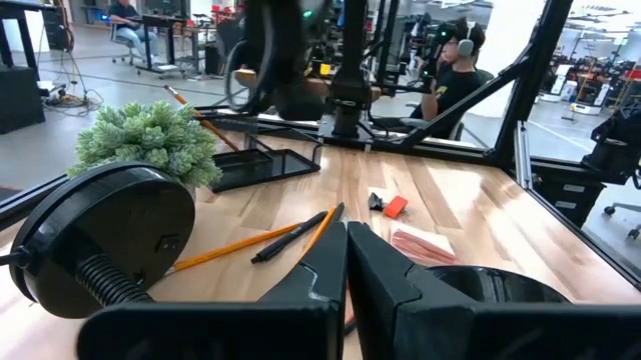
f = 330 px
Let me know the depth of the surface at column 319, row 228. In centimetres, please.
41.1 centimetres
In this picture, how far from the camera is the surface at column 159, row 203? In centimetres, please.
24.5 centimetres
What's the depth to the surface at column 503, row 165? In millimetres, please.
723 millimetres
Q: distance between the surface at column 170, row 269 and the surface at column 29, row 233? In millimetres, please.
135 millimetres
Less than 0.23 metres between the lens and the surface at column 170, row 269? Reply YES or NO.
NO
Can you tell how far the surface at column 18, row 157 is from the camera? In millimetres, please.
2233 millimetres
